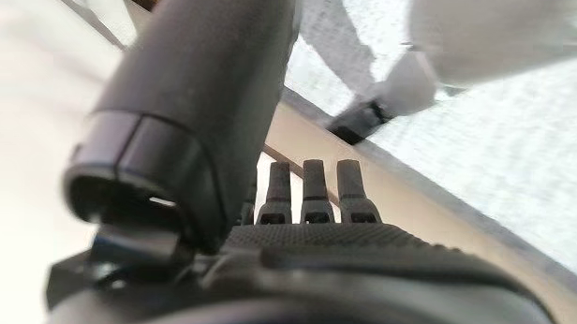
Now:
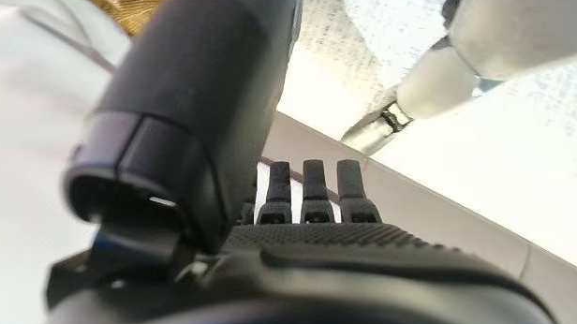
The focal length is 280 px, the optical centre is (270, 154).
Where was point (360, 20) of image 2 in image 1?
[354, 9]
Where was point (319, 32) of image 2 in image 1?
[314, 17]
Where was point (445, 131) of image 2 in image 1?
[420, 127]
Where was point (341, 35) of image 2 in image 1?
[335, 22]
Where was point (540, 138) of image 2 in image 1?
[507, 142]
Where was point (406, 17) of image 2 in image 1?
[399, 12]
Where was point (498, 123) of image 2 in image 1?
[471, 124]
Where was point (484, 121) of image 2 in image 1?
[458, 121]
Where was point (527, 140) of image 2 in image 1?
[495, 143]
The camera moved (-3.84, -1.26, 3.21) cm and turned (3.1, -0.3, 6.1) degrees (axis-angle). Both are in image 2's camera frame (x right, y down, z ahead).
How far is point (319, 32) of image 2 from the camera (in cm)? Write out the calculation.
Same point in image 1: (314, 17)
Lens distortion: small
Corrected for the turn = (314, 17) rotated by (-3.1, 0.3, -6.1) degrees = (301, 31)
Disparity in x = 301 − 319 = -18 px
Pixels from centre = 301 − 270 = 31 px
Depth = (focal length × move right − pixels from centre × move ahead) / disparity = (280 × (-3.84) − 31 × 3.21) / (-18) = (-1075.2 − 99.51) / (-18) = -1174.71 / (-18) = 65.3 cm
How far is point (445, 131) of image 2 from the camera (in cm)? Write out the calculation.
Same point in image 1: (420, 127)
Lens distortion: small
Corrected for the turn = (420, 127) rotated by (-3.1, 0.3, -6.1) degrees = (418, 126)
Disparity in x = 418 − 445 = -27 px
Pixels from centre = 418 − 270 = 148 px
Depth = (focal length × move right − pixels from centre × move ahead) / disparity = (280 × (-3.84) − 148 × 3.21) / (-27) = (-1075.2 − 475.08) / (-27) = -1550.28 / (-27) = 57.4 cm
